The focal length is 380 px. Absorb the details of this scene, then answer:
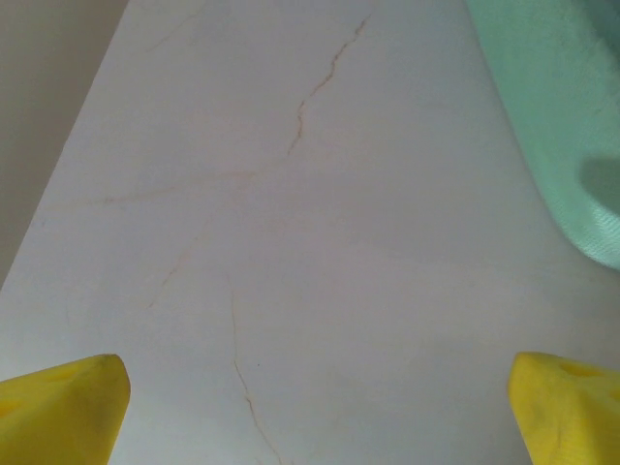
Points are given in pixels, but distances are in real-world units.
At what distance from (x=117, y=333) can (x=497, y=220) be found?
20.1 cm

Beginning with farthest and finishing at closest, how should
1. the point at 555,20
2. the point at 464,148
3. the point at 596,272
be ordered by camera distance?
the point at 464,148 → the point at 596,272 → the point at 555,20

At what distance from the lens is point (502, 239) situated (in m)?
0.160

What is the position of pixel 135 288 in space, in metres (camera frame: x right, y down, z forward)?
(-0.099, 0.032, 0.214)

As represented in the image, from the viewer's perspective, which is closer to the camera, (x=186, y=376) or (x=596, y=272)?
(x=596, y=272)

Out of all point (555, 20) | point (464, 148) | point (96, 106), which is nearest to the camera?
point (555, 20)

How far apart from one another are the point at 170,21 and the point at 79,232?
16.8 cm

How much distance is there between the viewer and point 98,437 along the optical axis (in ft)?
0.273

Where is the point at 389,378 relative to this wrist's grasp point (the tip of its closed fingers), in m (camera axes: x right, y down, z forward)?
(0.031, 0.026, 0.063)

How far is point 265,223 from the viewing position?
0.200m

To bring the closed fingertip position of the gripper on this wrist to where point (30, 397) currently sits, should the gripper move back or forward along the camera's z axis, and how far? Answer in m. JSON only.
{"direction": "back", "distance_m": 0.023}

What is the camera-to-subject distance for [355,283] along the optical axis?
175 mm

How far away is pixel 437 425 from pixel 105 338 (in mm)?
175

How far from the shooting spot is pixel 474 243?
16.3 centimetres

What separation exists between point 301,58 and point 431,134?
0.096 m

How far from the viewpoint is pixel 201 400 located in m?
0.181

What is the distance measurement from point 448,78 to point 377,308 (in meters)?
0.121

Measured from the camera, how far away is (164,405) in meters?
0.186

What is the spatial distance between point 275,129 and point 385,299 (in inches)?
4.51

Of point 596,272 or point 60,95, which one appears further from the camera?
point 60,95

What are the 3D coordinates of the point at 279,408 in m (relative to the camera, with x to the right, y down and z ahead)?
(-0.014, 0.078, 0.168)

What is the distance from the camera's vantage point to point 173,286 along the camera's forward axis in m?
0.206

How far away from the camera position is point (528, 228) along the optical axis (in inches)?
6.21

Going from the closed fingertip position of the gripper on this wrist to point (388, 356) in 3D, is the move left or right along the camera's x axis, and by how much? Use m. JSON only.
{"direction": "right", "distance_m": 0.031}

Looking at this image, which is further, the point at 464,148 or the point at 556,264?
the point at 464,148

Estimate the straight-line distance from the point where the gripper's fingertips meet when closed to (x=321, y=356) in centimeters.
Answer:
7.8

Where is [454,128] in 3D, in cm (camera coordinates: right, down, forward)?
(6.9, -5.0, 18.3)
